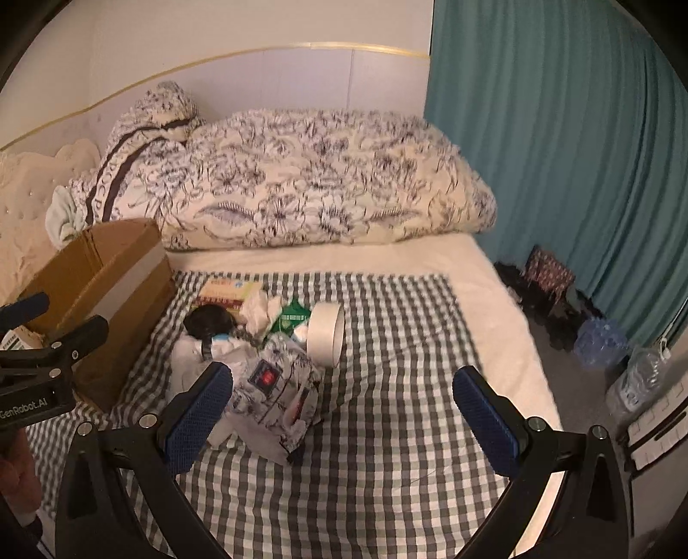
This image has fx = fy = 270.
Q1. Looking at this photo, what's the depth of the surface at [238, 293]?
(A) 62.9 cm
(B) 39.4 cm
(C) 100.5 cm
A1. (B)

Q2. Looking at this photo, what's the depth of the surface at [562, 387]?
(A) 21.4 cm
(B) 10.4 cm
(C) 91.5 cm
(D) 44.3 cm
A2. (C)

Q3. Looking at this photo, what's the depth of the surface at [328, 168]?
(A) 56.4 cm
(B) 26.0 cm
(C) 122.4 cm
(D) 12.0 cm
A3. (A)

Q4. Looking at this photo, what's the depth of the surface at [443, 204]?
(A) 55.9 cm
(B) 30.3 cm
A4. (A)

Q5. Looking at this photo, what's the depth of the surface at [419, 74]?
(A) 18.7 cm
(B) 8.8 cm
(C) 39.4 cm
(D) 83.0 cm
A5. (D)

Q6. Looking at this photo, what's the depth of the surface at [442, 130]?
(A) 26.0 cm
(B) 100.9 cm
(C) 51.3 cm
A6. (B)

